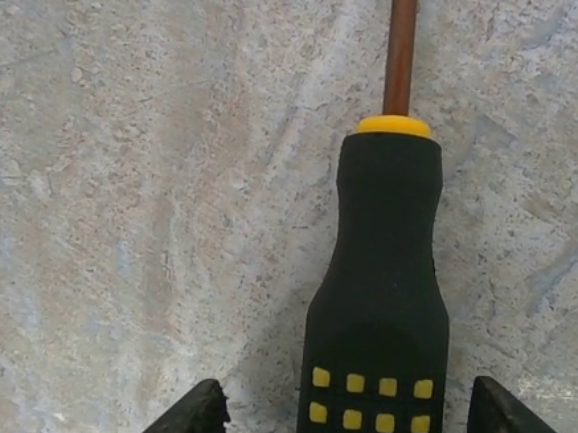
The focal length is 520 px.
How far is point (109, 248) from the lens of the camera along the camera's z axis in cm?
11.4

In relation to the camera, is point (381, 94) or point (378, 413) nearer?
point (378, 413)

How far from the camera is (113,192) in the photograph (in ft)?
0.37

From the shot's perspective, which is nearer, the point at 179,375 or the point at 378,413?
the point at 378,413

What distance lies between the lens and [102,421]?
115 mm

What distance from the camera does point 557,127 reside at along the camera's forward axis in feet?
0.32

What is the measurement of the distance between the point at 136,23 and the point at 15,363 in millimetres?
78

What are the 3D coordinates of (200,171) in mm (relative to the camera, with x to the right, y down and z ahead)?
(-18, -9, 110)

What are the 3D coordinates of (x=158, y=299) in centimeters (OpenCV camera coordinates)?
(-2.7, 1.8, 11.2)

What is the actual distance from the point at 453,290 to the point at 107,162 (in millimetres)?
77

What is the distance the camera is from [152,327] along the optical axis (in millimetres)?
112

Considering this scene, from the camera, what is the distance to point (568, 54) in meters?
0.10

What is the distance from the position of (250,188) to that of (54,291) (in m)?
0.05

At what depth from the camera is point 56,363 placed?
4.58 inches

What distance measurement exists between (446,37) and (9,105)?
9.4 cm

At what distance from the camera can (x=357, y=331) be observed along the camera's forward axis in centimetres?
8.4

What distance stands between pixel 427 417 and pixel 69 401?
0.08 meters

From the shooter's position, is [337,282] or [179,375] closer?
[337,282]

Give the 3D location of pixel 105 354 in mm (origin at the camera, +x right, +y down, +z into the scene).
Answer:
(-39, 30, 114)

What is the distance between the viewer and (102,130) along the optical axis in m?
0.11

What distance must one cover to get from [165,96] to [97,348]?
56 mm
